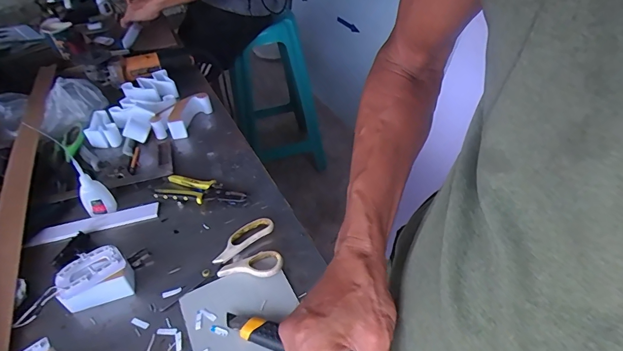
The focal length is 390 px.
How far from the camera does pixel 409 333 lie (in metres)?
0.269

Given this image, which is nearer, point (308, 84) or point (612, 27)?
point (612, 27)

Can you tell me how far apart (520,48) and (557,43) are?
2.4 centimetres

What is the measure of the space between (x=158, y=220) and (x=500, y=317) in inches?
21.63

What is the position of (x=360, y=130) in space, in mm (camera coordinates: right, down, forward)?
(48, -45, 386)

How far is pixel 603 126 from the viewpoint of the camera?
16.5cm

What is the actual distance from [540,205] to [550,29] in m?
0.093

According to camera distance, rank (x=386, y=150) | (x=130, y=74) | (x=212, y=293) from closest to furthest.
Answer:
(x=386, y=150) → (x=212, y=293) → (x=130, y=74)

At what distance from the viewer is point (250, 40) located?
1409mm

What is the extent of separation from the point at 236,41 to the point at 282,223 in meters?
0.960

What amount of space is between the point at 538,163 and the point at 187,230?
52.9 centimetres

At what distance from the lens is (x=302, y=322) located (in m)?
0.267

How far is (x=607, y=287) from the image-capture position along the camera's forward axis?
0.631ft

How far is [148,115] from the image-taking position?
0.788 m

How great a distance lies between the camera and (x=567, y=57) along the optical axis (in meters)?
0.176

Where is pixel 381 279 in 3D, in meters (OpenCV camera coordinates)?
(0.053, 0.078, 0.290)

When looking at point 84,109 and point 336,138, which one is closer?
point 84,109

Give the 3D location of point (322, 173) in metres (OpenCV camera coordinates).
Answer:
(0.054, -0.008, 1.871)

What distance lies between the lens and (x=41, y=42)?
116.0cm

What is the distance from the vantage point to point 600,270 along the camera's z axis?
0.625 ft

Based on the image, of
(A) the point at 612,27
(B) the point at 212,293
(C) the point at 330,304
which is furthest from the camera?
(B) the point at 212,293

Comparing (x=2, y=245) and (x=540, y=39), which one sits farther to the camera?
(x=2, y=245)

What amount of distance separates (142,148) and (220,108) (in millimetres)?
201
